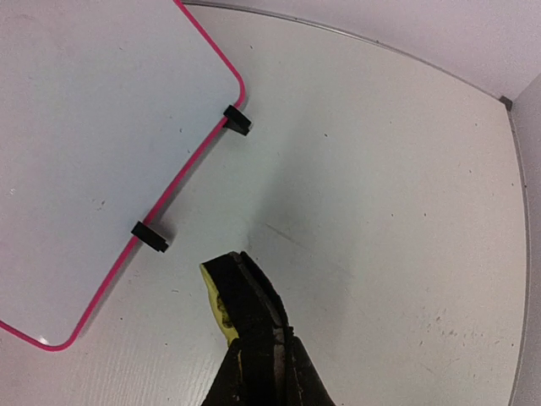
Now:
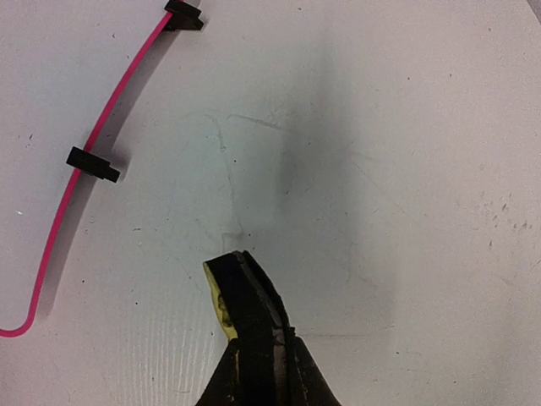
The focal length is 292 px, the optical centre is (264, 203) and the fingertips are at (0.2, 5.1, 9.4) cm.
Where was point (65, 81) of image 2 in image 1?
[137, 163]
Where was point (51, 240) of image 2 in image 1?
[106, 282]
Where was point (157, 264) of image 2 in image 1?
[188, 319]
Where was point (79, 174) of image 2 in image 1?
[136, 240]
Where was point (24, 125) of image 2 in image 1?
[100, 193]
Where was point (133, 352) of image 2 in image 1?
[156, 377]
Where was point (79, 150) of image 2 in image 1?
[141, 223]
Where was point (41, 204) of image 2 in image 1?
[103, 256]
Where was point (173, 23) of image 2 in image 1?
[225, 123]
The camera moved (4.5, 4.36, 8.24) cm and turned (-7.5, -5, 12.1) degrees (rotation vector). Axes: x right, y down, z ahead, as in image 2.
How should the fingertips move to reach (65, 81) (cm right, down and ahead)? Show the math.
Match in image 1: (137, 163)
Lens distortion: too large to triangulate
Depth ≈ 16.7 cm
Right of the camera ≈ -14.6 cm
Down from the camera ≈ -9.0 cm
Offset = (right, down, depth) - fingertips = (-14.6, -9.0, 16.7) - (0.2, 5.1, 9.4) = (-14.8, -14.1, 7.3) cm
Is that point where the fingertips would close? no
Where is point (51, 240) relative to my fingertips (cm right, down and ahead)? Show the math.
Match in image 1: (106, 282)
Lens distortion: too large to triangulate
Depth ≈ 17.3 cm
Right of the camera ≈ -15.6 cm
Down from the camera ≈ 2.7 cm
Offset = (right, down, depth) - fingertips = (-15.6, 2.7, 17.3) - (0.2, 5.1, 9.4) = (-15.8, -2.4, 7.9) cm
Is that point where the fingertips would close? no
